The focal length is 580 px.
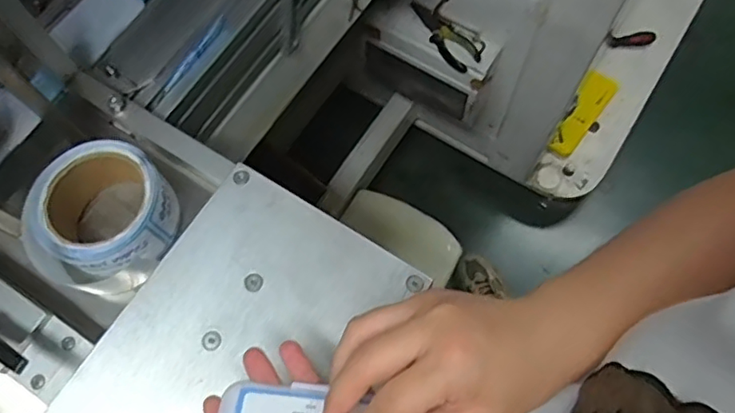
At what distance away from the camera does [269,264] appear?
0.434 meters

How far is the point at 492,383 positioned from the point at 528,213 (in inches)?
46.80

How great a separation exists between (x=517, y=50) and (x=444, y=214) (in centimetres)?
57.9

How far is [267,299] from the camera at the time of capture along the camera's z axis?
427 millimetres

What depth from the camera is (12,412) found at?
44.3cm

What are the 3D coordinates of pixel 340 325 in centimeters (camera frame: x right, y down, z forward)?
(-1.9, 8.5, 41.7)

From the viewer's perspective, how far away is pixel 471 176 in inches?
56.10

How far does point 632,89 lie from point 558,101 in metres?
0.468

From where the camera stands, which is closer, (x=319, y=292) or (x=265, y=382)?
(x=265, y=382)

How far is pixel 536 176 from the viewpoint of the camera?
4.339 ft

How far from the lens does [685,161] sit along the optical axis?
1464 millimetres

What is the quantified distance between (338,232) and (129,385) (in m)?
0.181

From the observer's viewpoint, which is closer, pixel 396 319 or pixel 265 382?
pixel 396 319

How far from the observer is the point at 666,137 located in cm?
144.2

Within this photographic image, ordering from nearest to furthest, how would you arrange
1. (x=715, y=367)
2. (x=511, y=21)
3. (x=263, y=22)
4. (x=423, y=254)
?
(x=715, y=367) < (x=263, y=22) < (x=511, y=21) < (x=423, y=254)

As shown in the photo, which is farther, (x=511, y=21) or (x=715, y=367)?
(x=511, y=21)

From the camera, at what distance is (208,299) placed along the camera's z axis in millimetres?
426

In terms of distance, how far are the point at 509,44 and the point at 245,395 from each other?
80.7 centimetres

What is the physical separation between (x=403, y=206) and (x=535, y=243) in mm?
412

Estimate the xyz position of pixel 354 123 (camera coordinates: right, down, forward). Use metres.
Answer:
(-0.031, -0.200, 1.409)

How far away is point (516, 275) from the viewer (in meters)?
1.441

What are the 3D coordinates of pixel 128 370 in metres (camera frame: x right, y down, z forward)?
(-0.168, 0.115, 0.411)

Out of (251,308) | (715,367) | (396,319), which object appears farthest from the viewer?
(251,308)
